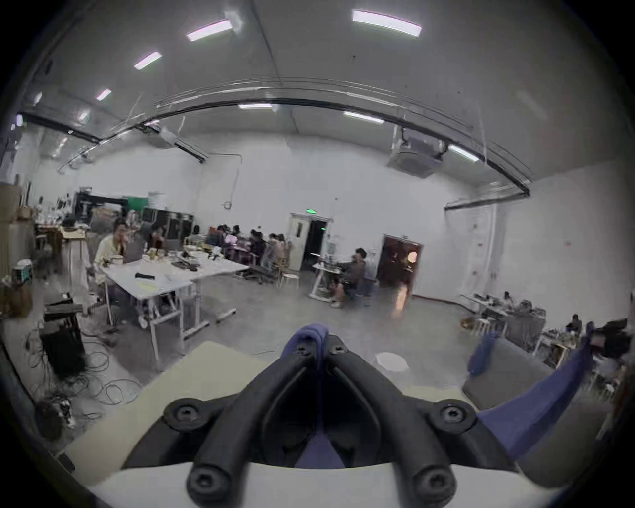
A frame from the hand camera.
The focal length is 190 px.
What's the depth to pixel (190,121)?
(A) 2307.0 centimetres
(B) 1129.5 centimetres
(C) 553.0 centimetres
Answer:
(C) 553.0 centimetres
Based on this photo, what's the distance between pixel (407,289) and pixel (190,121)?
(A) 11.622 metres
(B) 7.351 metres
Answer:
(A) 11.622 metres
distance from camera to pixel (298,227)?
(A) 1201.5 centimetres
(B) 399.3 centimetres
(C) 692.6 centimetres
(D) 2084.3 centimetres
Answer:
(C) 692.6 centimetres
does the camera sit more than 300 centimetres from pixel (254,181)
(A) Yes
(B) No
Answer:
(A) Yes
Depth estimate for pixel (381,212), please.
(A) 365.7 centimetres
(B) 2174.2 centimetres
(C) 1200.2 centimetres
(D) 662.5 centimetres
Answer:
(D) 662.5 centimetres
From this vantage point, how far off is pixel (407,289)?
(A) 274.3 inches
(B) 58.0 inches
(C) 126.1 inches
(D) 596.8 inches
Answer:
(A) 274.3 inches
